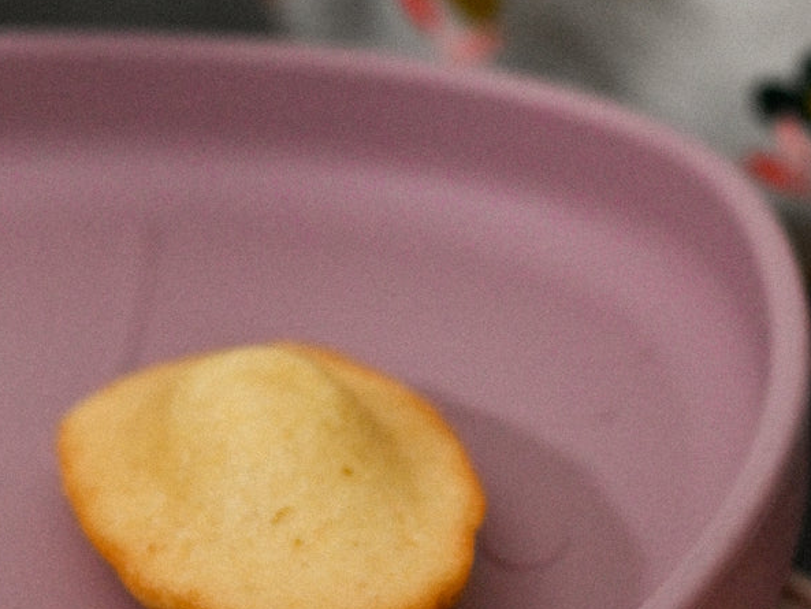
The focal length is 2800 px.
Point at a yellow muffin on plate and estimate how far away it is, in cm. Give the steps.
Position in the image: (276, 501)
Opposite edges: (59, 439), (471, 554)
Size in the image = sqrt((471 - 59)^2 + (554 - 439)^2) = 428 px
Physical size: about 5.8 cm
Depth = focal length * physical size / size in the image = 2800 * 5.8 / 428 = 37.9 cm
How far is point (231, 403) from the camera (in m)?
0.39
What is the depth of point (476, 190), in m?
0.48
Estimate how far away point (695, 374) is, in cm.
43.7
